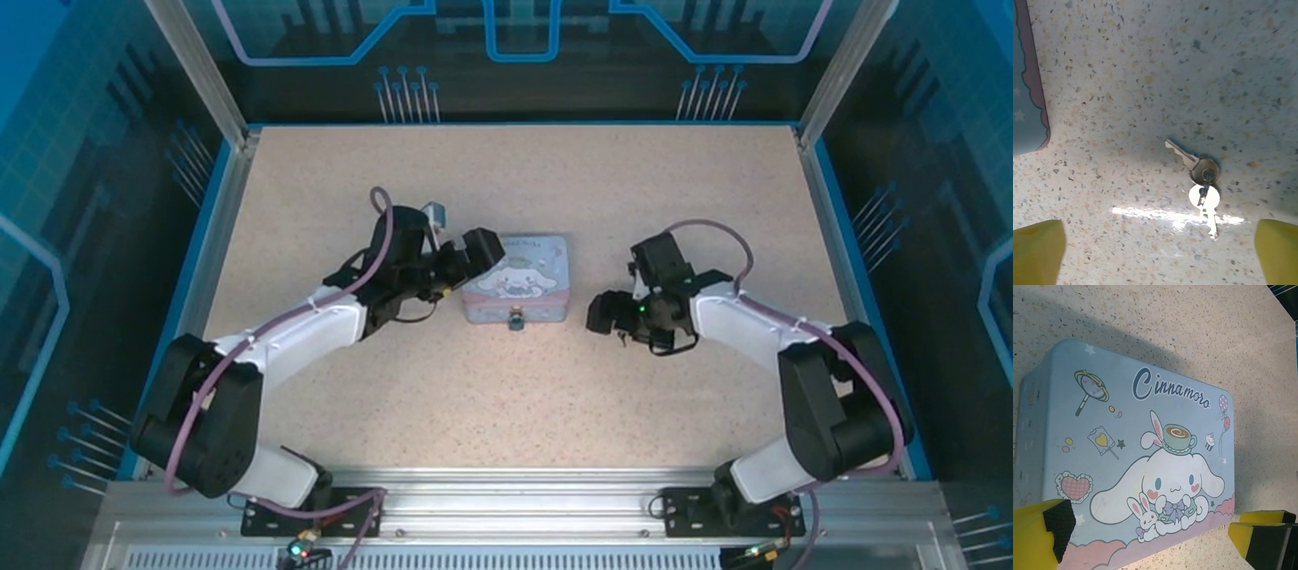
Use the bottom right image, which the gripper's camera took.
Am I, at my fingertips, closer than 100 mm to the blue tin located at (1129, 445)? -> yes
